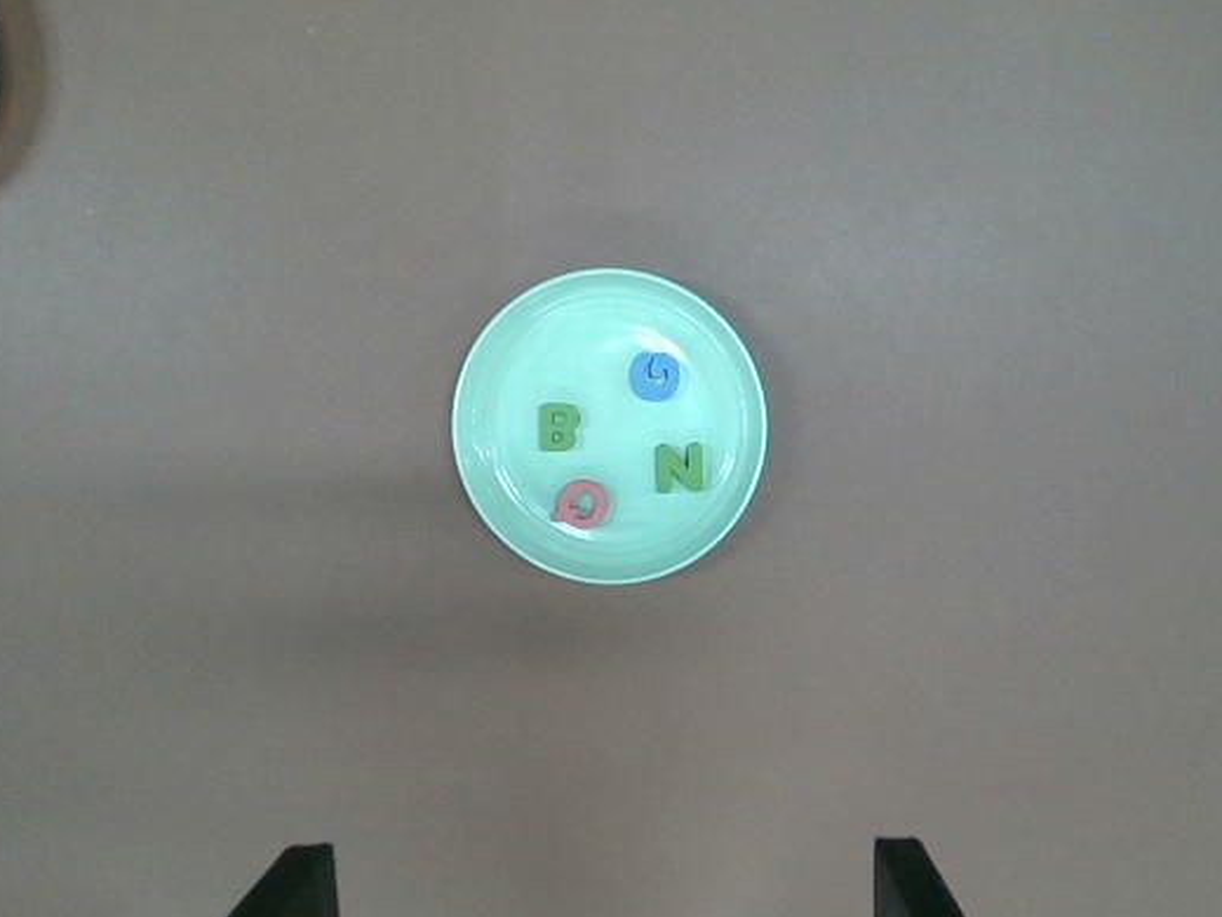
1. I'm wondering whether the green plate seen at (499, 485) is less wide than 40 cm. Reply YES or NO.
YES
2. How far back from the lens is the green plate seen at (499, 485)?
59.6 cm, roughly.
